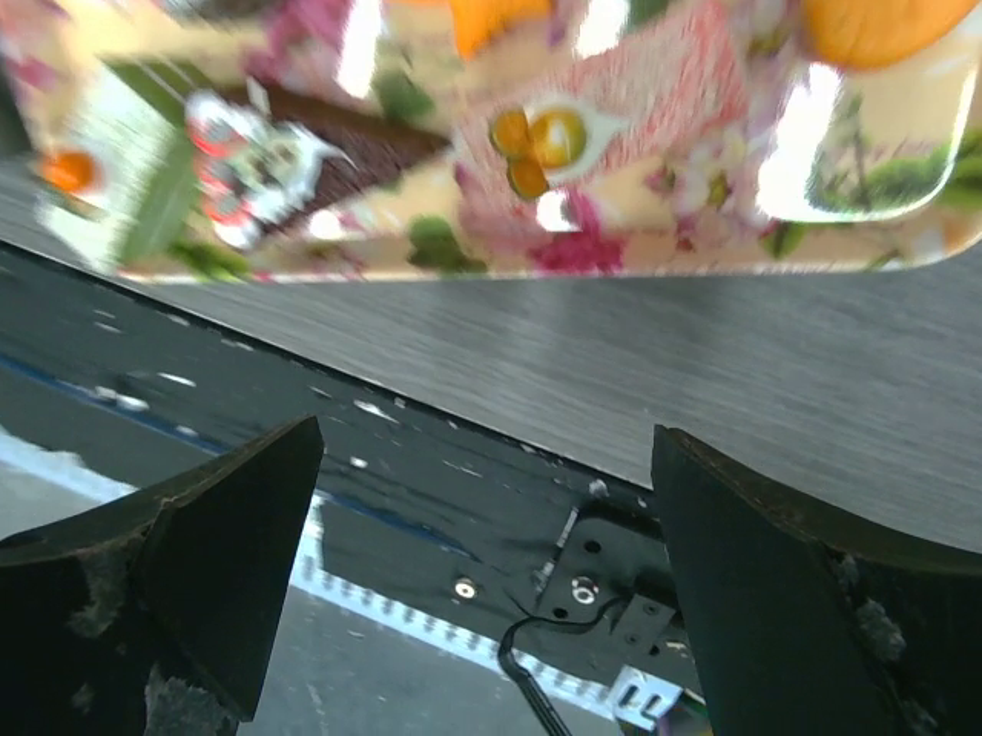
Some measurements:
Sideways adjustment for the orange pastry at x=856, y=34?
3.3 inches to the right
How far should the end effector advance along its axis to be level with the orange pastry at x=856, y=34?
2.4 inches
